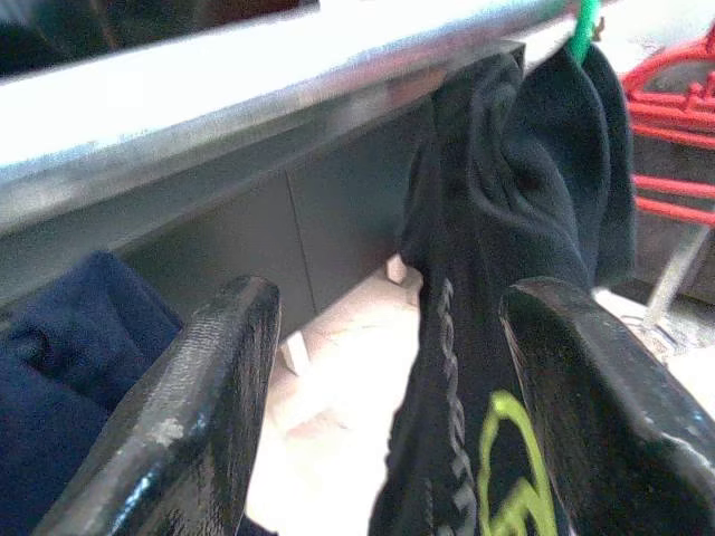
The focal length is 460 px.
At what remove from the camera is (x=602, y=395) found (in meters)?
0.061

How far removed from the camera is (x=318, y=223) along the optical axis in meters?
0.802

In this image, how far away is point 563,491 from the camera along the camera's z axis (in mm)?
72

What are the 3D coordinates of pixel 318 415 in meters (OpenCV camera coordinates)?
(-0.094, 0.321, 0.965)

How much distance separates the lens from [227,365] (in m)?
0.064

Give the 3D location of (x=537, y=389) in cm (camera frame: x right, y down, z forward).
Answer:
(3.2, 2.2, 8.2)

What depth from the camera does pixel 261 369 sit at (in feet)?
0.276

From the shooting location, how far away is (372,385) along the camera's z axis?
3.313ft

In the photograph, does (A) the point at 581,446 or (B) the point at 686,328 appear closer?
(A) the point at 581,446

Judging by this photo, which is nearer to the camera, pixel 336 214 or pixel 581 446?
pixel 581 446

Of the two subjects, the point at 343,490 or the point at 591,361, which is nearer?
the point at 591,361

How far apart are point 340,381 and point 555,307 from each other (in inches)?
38.70

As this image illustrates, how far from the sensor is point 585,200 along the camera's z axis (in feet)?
0.546

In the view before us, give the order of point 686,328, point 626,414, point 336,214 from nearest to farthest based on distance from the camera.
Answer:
point 626,414, point 336,214, point 686,328

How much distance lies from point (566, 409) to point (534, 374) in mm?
13

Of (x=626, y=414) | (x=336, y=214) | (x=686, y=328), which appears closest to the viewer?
(x=626, y=414)

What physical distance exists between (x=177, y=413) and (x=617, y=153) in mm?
176

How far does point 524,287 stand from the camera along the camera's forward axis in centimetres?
8.9

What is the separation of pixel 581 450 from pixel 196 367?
0.057 m

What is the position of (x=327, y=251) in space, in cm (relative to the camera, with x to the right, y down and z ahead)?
(-6.5, -2.7, 83.6)

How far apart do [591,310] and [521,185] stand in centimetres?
9.3

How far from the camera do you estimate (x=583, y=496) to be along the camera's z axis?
0.218 ft
